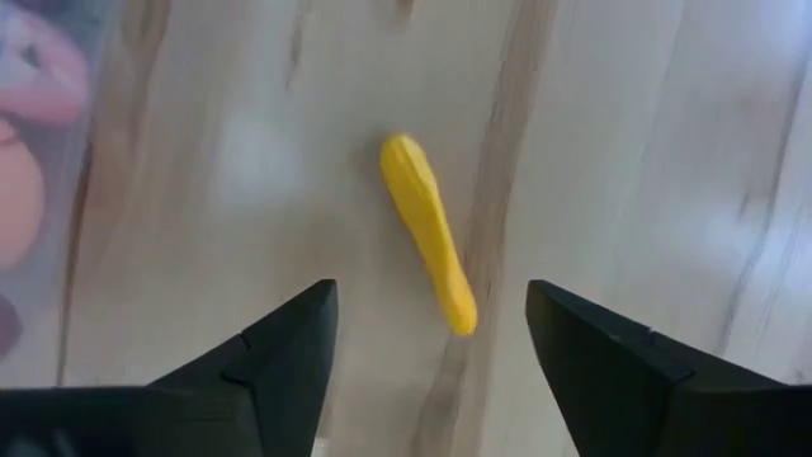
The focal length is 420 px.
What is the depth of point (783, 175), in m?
0.151
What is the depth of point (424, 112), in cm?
13.1
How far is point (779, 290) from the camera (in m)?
0.159
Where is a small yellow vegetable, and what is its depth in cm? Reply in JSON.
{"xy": [404, 164], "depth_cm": 12.4}
